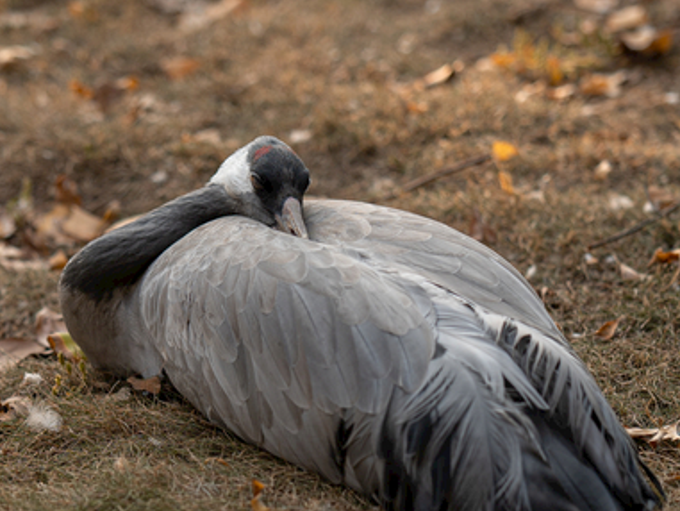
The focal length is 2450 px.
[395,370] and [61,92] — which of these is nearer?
[395,370]

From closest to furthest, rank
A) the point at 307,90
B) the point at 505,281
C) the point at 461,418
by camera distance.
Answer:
the point at 461,418
the point at 505,281
the point at 307,90

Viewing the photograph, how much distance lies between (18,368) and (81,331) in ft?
1.82

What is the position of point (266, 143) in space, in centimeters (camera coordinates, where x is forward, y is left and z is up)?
(971, 29, 44)

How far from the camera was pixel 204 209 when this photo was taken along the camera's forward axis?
9378 millimetres

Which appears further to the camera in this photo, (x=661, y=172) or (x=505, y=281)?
(x=661, y=172)

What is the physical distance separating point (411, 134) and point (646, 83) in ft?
5.70

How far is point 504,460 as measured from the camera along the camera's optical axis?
6.90 m

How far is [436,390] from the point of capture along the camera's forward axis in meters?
7.01

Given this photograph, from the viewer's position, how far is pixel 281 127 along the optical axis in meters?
12.9

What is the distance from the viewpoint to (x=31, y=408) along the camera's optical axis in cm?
868

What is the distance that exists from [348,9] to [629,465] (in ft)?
29.0

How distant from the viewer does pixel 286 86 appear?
44.9 feet

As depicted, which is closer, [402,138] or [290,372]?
[290,372]

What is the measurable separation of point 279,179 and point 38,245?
242 cm

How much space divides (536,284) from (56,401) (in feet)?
7.40

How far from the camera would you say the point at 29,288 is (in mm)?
10606

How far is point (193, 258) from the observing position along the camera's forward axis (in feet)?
27.6

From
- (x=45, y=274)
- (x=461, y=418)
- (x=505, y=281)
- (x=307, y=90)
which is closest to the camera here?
(x=461, y=418)

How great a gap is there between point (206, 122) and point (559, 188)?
7.98 feet

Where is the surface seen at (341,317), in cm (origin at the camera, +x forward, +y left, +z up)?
(739, -1, -19)

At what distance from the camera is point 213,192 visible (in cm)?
955

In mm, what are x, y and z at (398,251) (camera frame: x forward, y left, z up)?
(8352, -200, 15)
